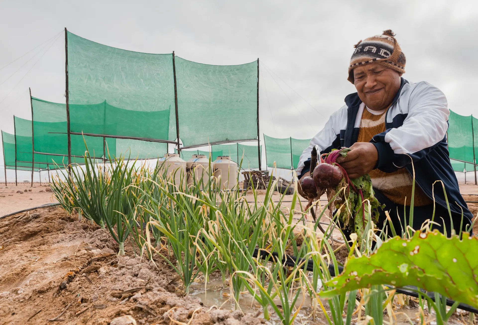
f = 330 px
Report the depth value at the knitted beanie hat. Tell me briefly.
Along the camera's viewing axis, the knitted beanie hat is 144.0 cm out.
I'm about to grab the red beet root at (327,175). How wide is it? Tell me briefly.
The estimated width of the red beet root at (327,175) is 9.1 cm.
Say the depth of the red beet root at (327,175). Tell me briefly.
Looking through the camera, the red beet root at (327,175) is about 99.3 cm away.
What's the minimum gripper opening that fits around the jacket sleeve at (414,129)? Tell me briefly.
The width of the jacket sleeve at (414,129) is 14.7 cm.
